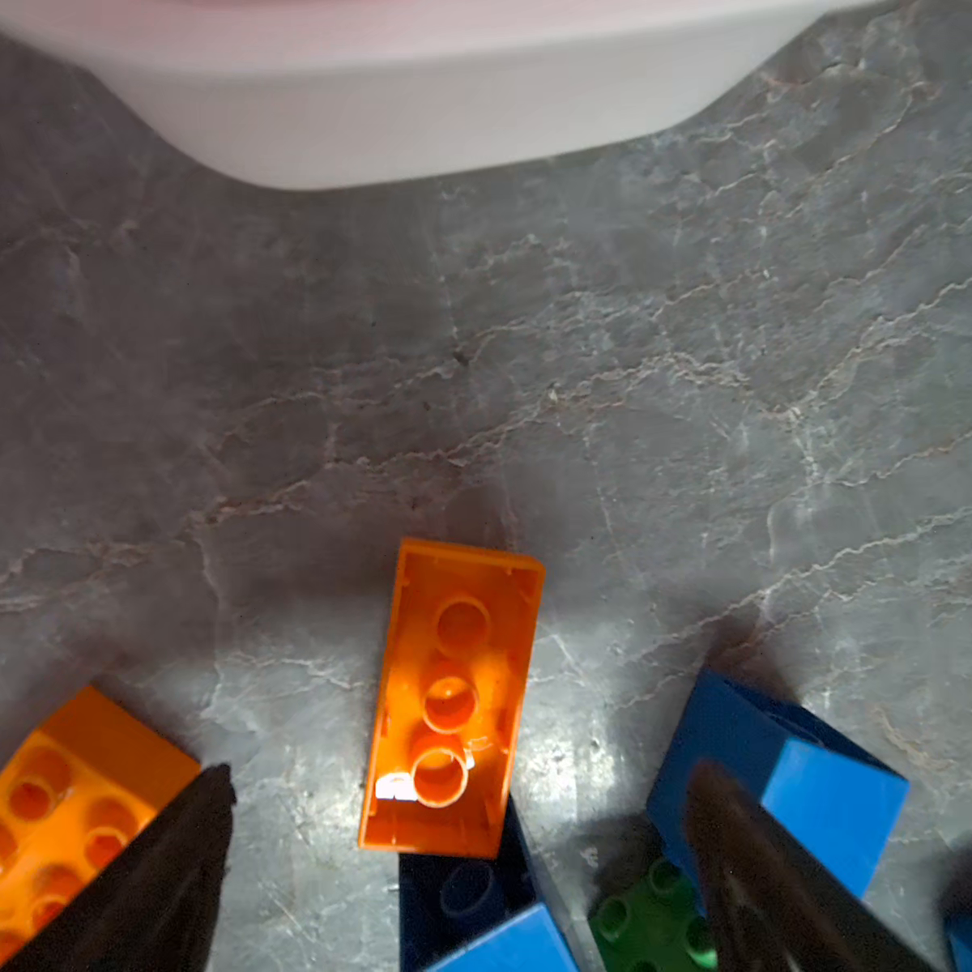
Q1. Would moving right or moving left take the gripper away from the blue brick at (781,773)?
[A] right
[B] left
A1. B

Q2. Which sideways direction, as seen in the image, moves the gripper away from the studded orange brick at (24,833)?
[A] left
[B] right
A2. B

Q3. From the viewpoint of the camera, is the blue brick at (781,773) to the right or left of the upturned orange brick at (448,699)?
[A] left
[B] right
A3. B

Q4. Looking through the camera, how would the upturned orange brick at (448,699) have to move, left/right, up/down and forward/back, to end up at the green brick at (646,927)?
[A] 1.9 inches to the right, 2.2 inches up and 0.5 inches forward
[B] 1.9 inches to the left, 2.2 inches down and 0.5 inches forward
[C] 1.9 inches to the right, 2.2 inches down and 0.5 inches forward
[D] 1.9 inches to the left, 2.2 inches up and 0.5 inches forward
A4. C

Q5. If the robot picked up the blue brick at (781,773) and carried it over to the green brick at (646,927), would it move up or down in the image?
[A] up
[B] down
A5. B

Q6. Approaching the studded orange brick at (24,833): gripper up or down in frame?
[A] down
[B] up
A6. A

